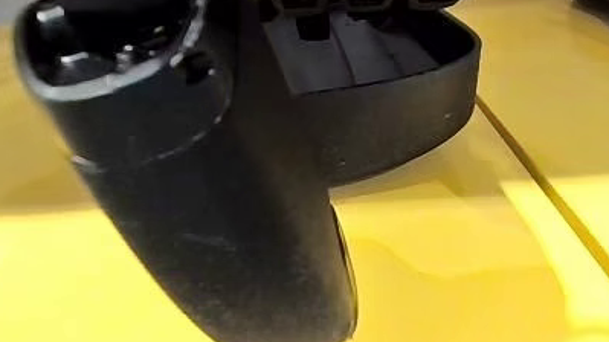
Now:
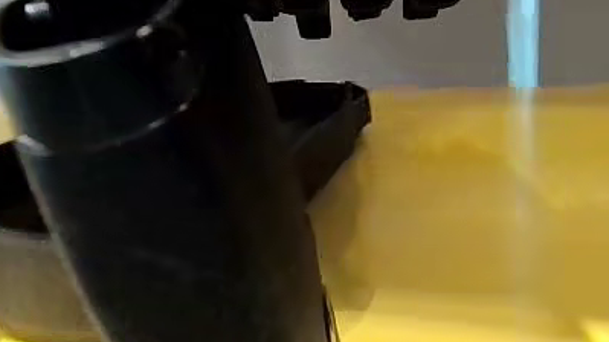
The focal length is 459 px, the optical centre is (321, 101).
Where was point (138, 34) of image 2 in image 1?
on the gripper
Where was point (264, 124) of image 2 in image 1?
on the gripper
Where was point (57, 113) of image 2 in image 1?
on the gripper
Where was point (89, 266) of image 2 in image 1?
on the gripper
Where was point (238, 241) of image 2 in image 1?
on the gripper
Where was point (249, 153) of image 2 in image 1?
on the gripper
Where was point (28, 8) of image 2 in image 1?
on the gripper
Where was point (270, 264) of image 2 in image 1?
on the gripper
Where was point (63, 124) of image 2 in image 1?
on the gripper
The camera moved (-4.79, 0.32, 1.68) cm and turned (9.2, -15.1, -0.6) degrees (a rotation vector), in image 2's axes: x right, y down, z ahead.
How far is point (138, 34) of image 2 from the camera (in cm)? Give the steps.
Match in image 1: it moves with the camera, so can't triangulate
Estimated depth ≈ 5.0 cm
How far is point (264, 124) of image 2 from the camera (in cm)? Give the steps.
Match in image 1: it moves with the camera, so can't triangulate
Estimated depth ≈ 6.3 cm
